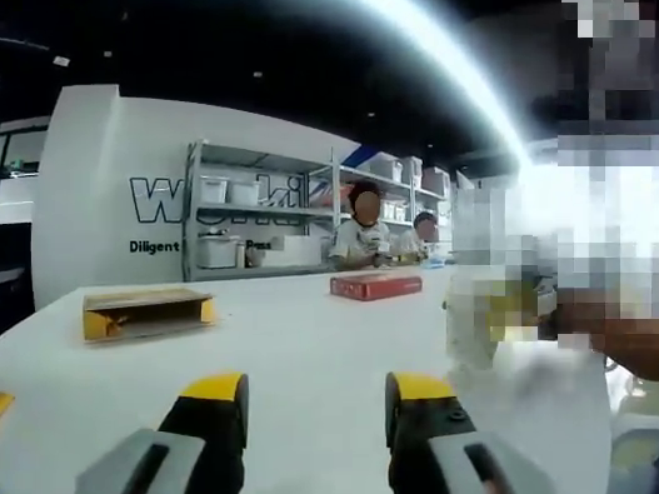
Of the point at column 437, row 146 and the point at column 231, row 100, the camera is farther from the point at column 437, row 146.
The real-world distance between the point at column 437, row 146 and the point at column 191, row 131 is approximately 380 centimetres.
The depth of the point at column 224, row 155 is 235 centimetres.
The range from the camera to the point at column 186, row 338 is 34 centimetres.
The camera sees the point at column 270, row 125 at a depth of 302 centimetres.
The segment joining the point at column 186, row 338 and the point at column 231, row 100 has a length of 306 centimetres.
